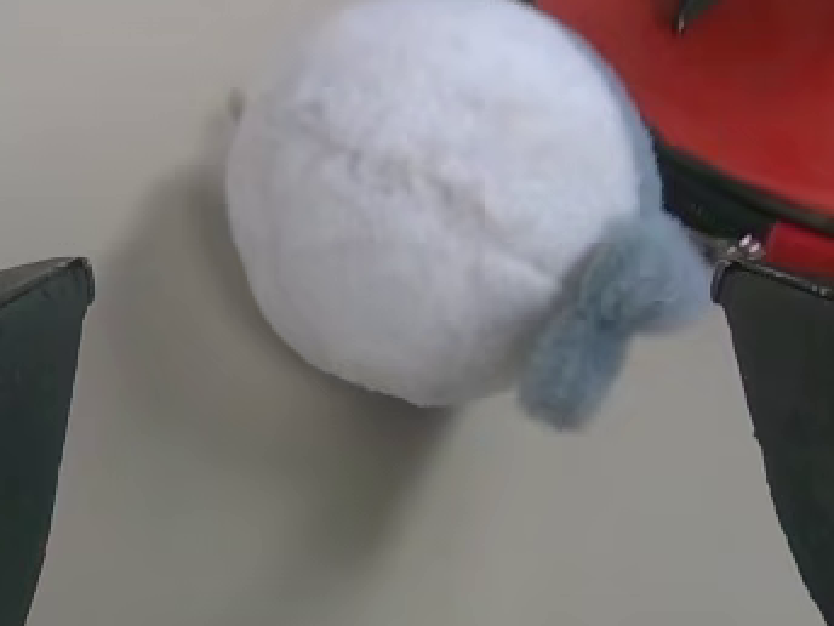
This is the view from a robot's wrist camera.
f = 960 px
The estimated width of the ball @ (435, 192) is 7.4 cm.
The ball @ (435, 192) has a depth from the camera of 14.1 cm.
